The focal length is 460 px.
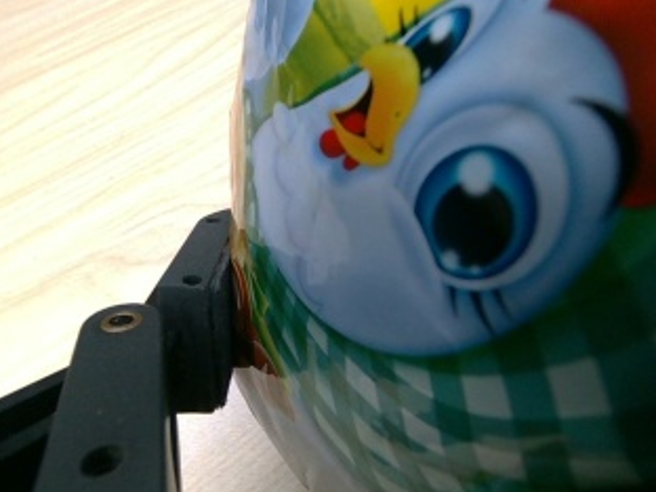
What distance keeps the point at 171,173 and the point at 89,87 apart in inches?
3.59

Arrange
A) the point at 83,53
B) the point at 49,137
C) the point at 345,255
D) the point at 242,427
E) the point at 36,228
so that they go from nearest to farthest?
the point at 345,255, the point at 242,427, the point at 36,228, the point at 49,137, the point at 83,53

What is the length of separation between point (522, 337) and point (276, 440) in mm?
63

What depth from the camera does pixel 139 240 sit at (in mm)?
185

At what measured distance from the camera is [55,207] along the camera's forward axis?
198mm

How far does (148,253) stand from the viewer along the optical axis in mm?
181

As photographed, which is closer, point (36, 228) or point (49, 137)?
point (36, 228)

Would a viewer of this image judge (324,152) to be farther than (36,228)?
No

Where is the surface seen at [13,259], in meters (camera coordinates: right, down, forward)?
(-0.130, 0.006, 0.184)

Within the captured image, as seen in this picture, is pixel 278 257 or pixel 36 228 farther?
pixel 36 228

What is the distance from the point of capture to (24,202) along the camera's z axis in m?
0.20

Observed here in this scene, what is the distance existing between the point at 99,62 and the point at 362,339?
0.875 ft

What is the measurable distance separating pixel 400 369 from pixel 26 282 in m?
0.17

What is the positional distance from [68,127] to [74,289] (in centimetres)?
10.1

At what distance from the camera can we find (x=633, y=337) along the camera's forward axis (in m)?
0.04

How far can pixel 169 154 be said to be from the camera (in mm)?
212

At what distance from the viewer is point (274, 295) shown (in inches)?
3.07

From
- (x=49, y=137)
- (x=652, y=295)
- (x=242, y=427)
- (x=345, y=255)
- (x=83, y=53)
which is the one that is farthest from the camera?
(x=83, y=53)

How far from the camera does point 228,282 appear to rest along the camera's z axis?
0.303ft

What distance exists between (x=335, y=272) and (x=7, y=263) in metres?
0.18

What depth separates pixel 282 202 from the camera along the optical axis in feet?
0.24

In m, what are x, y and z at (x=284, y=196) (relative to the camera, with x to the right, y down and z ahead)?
(-0.007, -0.008, 0.072)

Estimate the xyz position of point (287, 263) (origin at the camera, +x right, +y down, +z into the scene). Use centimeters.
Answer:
(-0.7, 0.3, 7.3)
